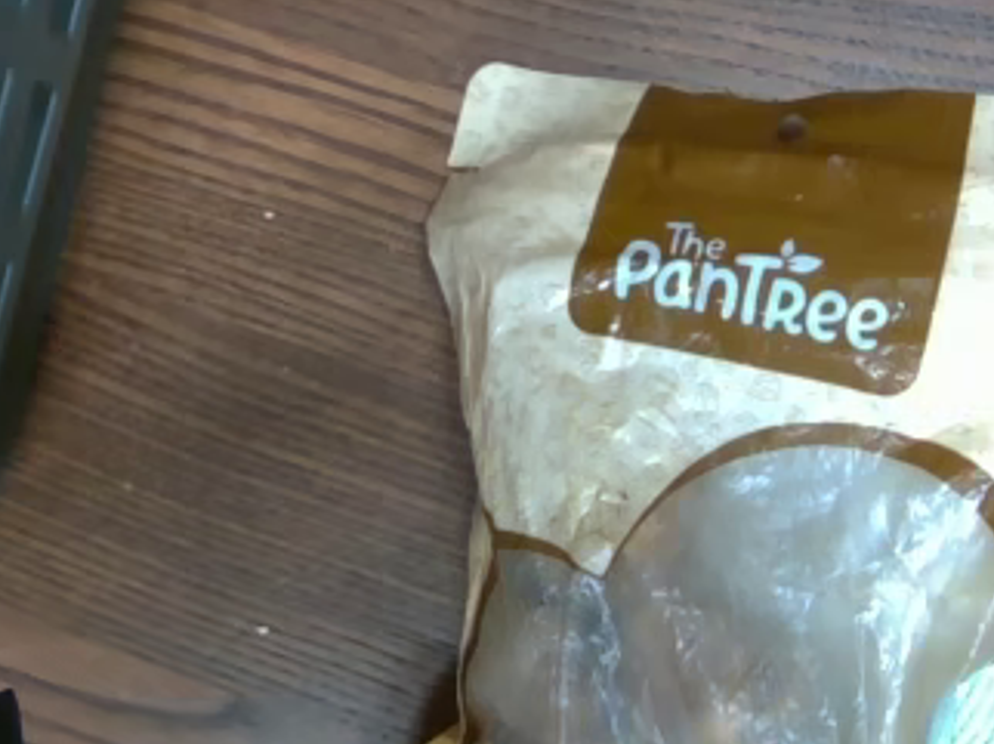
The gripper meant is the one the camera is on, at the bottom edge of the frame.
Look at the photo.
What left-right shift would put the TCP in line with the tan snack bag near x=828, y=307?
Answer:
Estimate: 6.7cm right.
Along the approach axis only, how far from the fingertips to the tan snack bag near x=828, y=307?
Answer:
About 11.0cm.
